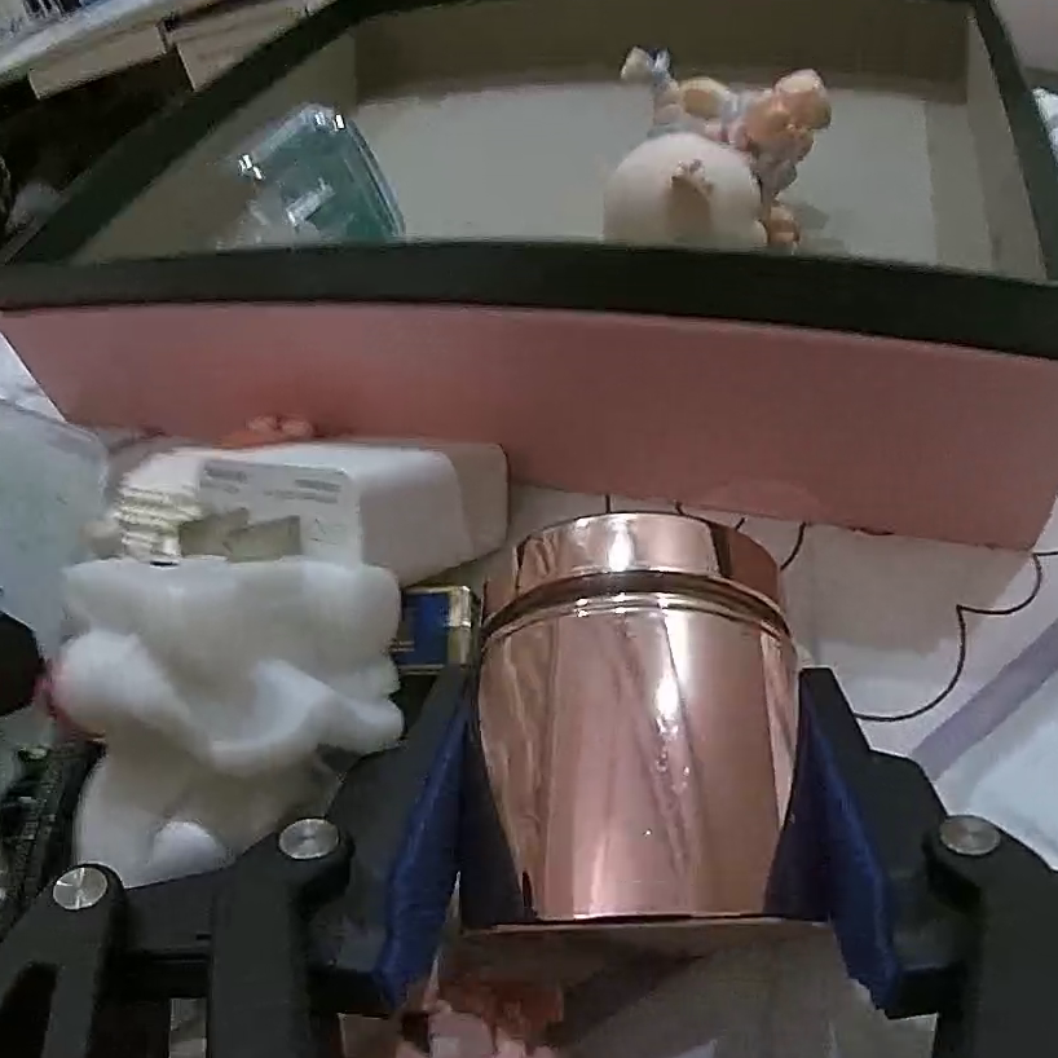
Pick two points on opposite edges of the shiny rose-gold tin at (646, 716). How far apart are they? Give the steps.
Actual size ~ 3.9 cm
Edge pixels: (478, 723), (796, 711)
Size in the image = sqrt((796 - 478)**2 + (723 - 711)**2) = 318 px
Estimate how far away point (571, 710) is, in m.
0.088
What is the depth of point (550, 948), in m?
0.098
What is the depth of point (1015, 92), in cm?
16.4
